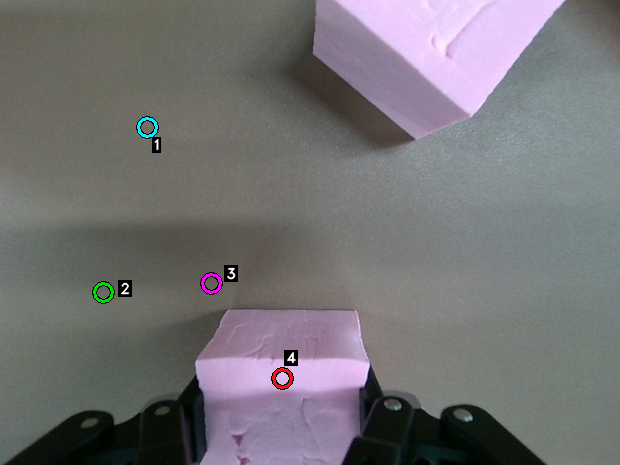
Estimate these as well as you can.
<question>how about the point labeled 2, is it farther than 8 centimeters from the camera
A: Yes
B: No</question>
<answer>A: Yes</answer>
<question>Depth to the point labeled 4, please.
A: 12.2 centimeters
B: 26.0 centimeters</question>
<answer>A: 12.2 centimeters</answer>
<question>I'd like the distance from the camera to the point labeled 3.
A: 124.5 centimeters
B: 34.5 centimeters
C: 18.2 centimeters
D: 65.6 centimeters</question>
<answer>C: 18.2 centimeters</answer>
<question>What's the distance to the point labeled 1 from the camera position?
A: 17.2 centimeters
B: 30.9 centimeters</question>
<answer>A: 17.2 centimeters</answer>
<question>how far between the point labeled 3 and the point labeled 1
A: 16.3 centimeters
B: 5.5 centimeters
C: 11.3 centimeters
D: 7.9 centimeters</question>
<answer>D: 7.9 centimeters</answer>
